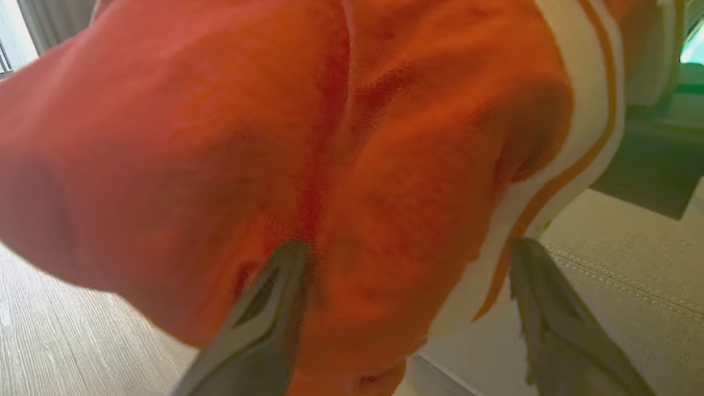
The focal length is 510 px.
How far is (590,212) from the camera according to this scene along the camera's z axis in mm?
464

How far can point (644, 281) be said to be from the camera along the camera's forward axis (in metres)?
0.394

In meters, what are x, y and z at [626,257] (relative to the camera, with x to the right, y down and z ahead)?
(0.235, 0.052, 0.414)

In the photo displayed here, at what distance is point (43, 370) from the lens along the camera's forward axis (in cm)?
100.5

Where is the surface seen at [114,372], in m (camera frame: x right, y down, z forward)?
(-0.415, 0.309, 0.962)

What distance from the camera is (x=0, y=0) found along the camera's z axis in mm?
3211

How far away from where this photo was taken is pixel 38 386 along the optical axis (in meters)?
0.964

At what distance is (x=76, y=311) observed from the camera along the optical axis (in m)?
1.165

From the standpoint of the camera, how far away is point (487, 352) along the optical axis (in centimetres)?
55.1

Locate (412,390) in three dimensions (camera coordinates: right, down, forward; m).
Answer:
(0.092, 0.295, 0.779)

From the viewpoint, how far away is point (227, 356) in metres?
0.078

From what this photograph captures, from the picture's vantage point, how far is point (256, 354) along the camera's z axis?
79 mm
